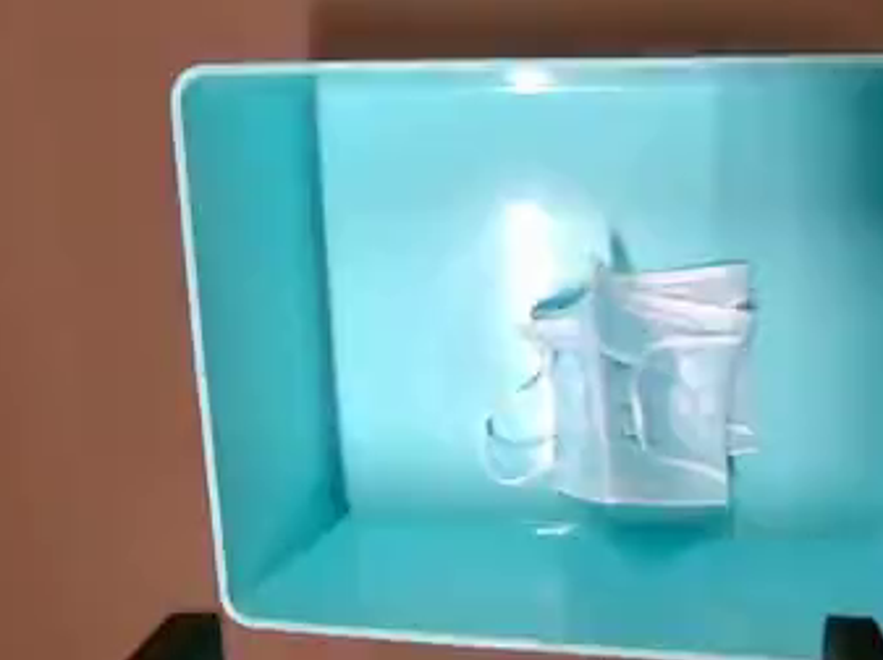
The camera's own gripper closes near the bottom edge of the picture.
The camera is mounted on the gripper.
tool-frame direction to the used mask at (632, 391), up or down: down
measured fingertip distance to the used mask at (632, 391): 31.7 centimeters
